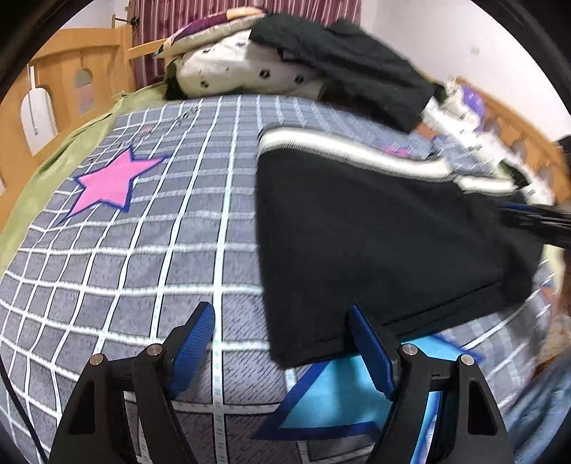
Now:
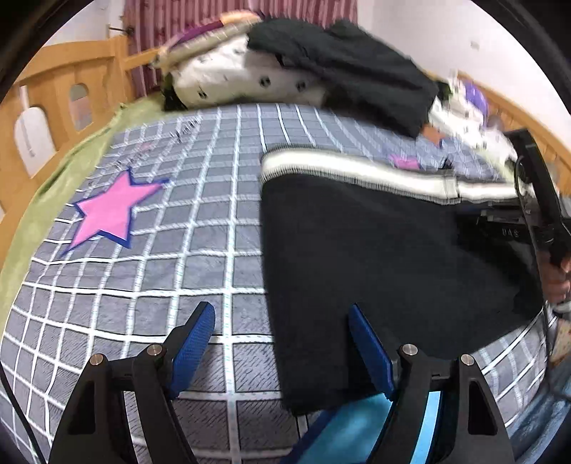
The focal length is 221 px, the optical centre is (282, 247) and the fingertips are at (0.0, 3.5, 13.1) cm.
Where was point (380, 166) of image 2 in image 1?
[371, 150]
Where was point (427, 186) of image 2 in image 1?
[417, 169]
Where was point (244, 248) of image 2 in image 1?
[238, 211]
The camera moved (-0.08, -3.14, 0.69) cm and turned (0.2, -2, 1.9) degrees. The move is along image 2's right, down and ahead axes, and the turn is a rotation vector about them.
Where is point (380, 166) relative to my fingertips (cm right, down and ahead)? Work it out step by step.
Same point in image 1: (371, 150)
Lens distortion: too large to triangulate
Estimated depth ≈ 23.2 cm
Right of the camera ≈ 11.7 cm
Down from the camera ≈ -9.7 cm
Offset = (right, down, depth) - fingertips = (11.7, -9.7, 23.2) - (0.0, 3.5, 13.1) = (11.7, -13.2, 10.1) cm
Is that point where the fingertips would close? no
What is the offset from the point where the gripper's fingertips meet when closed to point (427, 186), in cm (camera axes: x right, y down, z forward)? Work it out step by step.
Same point in image 1: (417, 169)
Lens distortion: too large to triangulate
Estimated depth ≈ 23.7 cm
Right of the camera ≈ 19.1 cm
Down from the camera ≈ -8.2 cm
Offset = (right, down, depth) - fingertips = (19.1, -8.2, 23.7) - (0.0, 3.5, 13.1) = (19.1, -11.7, 10.6) cm
Is that point where the fingertips would close? no
